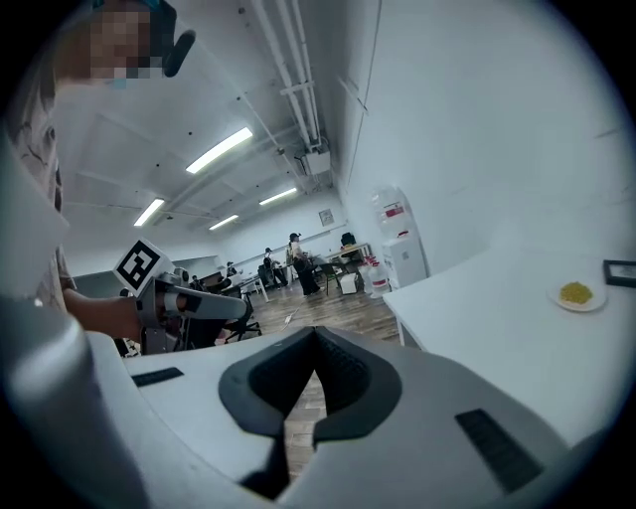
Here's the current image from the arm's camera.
The point at column 296, row 219 is how far from the camera?
(A) 27 ft
(B) 16 ft
Answer: (B)
Tell me the distance from the viewpoint to the point at column 245, row 242.
(A) 8 ft
(B) 17 ft
(C) 4 ft
Answer: (B)
How far into the scene is the point at column 381, row 290, counting from the camera?
(A) 7 ft
(B) 3 ft
Answer: (A)
how far away is the point at column 223, row 191 from the camera in this shot
(A) 3 ft
(B) 4 ft
(C) 8 ft
(D) 13 ft
Answer: (D)
Estimate depth: the point at column 352, row 152.
(A) 10 ft
(B) 15 ft
(C) 7 ft
Answer: (C)
In this photo, does the point at column 382, row 154 lie less than 2.2 ft from the point the shot was taken from?
(A) No
(B) Yes
Answer: (A)
